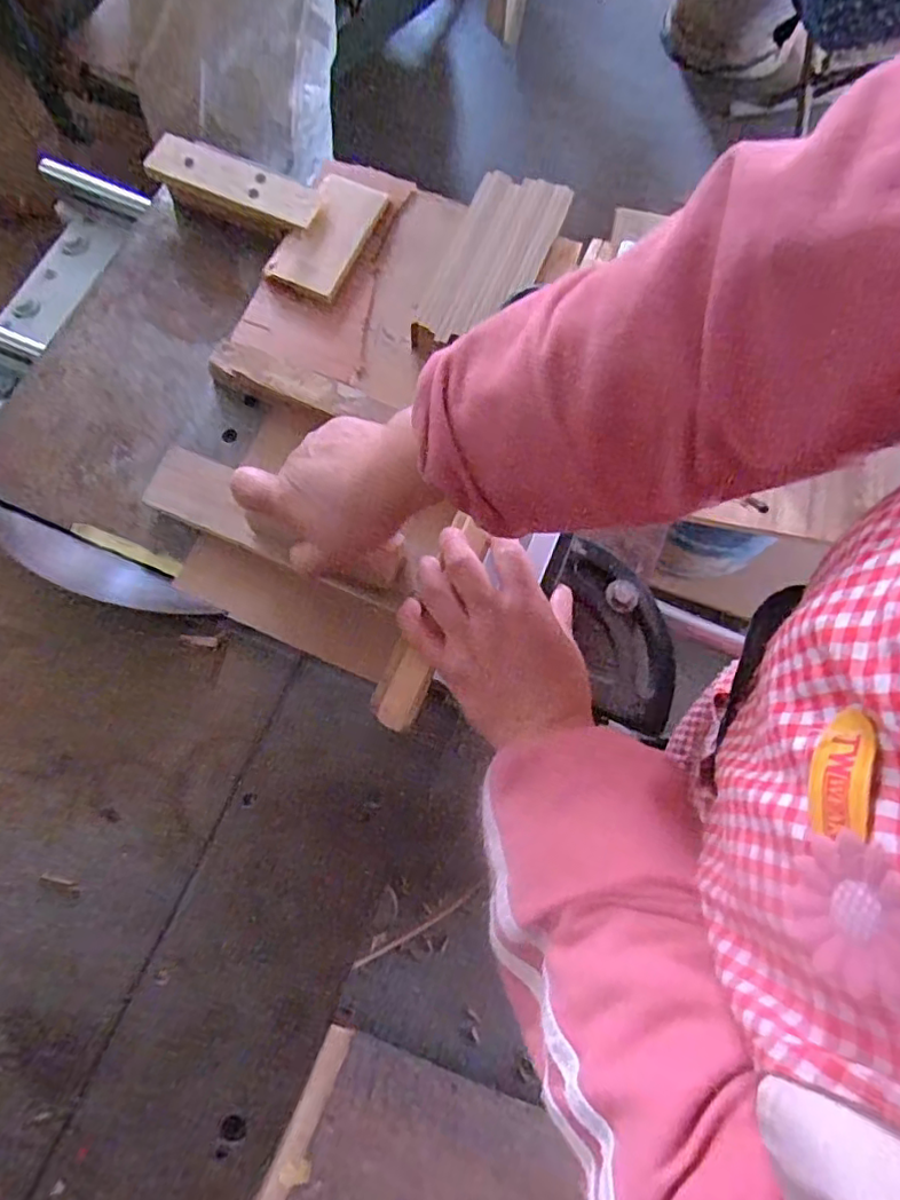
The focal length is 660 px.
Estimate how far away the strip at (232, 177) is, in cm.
52.0
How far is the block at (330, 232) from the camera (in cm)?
52.2
